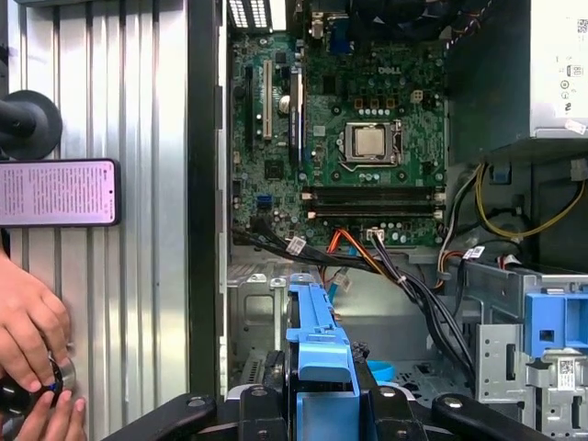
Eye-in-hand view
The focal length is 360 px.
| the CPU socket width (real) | 6.4cm. |
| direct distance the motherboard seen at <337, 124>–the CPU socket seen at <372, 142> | 4.5cm. |
